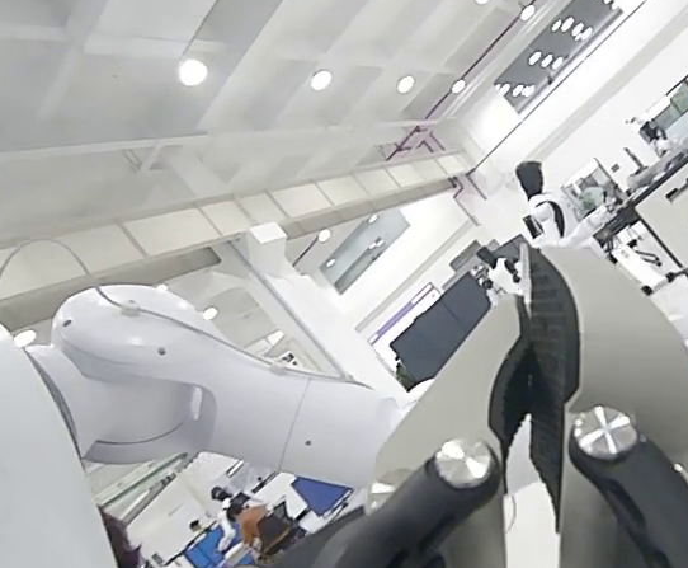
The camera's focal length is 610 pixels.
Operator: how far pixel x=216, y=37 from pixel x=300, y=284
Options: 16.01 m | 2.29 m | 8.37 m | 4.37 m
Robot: 2.29 m
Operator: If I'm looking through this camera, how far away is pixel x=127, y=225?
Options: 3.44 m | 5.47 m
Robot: 5.47 m
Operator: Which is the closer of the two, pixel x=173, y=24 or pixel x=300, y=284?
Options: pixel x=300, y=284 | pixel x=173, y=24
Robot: pixel x=173, y=24
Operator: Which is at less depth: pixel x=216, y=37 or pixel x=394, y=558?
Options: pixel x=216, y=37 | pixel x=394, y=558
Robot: pixel x=394, y=558
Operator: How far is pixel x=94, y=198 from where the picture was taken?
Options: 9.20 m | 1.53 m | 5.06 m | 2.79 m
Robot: 5.06 m
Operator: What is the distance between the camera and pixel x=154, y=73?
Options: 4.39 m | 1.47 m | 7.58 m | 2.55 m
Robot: 4.39 m
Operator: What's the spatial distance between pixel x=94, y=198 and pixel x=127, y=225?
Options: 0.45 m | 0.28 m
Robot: 0.45 m
